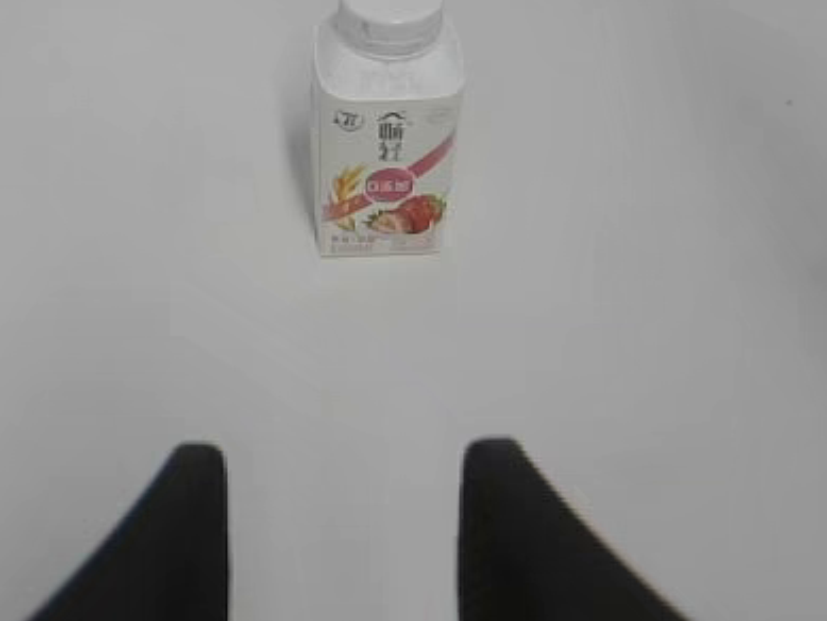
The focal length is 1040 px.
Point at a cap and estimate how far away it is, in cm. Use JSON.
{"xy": [392, 3], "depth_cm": 36.5}
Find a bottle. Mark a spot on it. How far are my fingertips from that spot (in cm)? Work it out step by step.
Where the fingertips would meet: at (344, 520), depth: about 12.0 cm
Bottle: at (387, 130), depth: about 38.7 cm
Forward = object depth - fingertip depth = 38.7 - 12.0 = 26.7 cm
Right of the fingertips: about 2.2 cm
Down from the fingertips: about -6.5 cm
Total distance = sqrt(forward^2 + right^2 + down^2) = sqrt(26.7^2 + 2.2^2 + (-6.5)^2) = 27.6 cm
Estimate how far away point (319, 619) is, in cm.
35.1
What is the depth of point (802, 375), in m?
0.405
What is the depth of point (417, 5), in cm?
36.3
